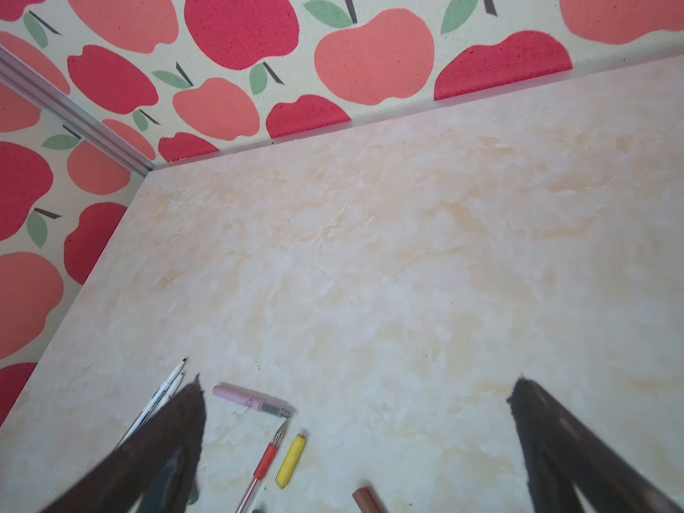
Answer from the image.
- What vertical offset, in the gripper frame, lies between the brown cap at pixel column 365, row 499 and the gripper's approach axis? Give it in inches.
= 9.6 down
- Check whether the lilac-pink pen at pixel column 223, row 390 sits less than 6.3 inches away from the jaw tips. Yes or no?
= No
- You're trying to reach the yellow cap at pixel column 296, row 449. Move left or right?
= left
- For alignment with the yellow cap at pixel column 296, row 449, how much vertical motion in the tool frame does the gripper need? Give it in inches.
= 10.1 down
- How much does the wrist need to advance for the fingertips to be even with the brown cap at pixel column 365, row 499? Give it in inches. Just the number.
= 3.4
